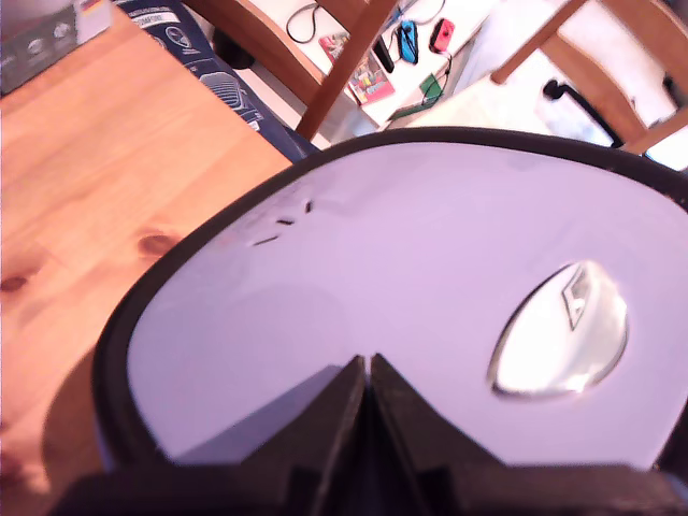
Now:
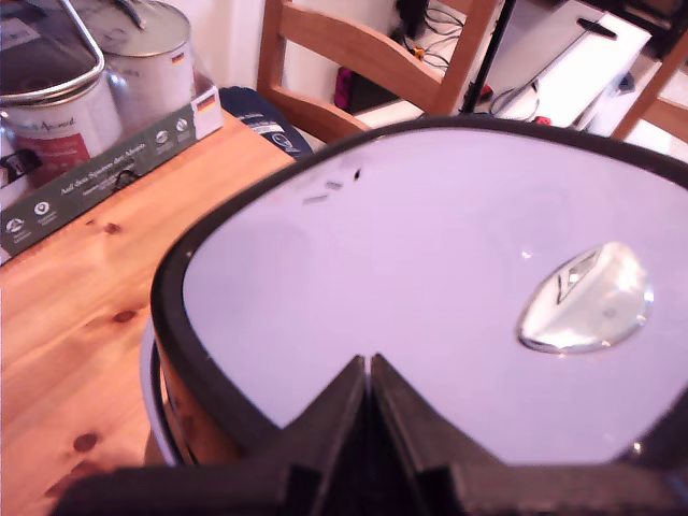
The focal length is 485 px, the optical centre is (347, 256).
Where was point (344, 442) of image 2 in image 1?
on the gripper
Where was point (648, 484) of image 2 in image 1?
on the gripper
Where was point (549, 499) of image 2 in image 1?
on the gripper
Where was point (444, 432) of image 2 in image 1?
on the gripper
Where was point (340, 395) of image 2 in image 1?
on the gripper
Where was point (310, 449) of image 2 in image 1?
on the gripper
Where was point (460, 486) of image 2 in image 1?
on the gripper
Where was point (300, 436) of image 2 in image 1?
on the gripper
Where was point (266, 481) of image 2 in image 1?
on the gripper
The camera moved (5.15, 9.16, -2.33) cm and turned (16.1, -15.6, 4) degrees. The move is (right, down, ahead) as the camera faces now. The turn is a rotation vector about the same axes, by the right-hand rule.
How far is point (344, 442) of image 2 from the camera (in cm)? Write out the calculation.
Match in image 1: it moves with the camera, so can't triangulate
Estimated depth ≈ 9.1 cm
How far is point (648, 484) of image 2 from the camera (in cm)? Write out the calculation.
Match in image 1: it moves with the camera, so can't triangulate
Estimated depth ≈ 5.3 cm
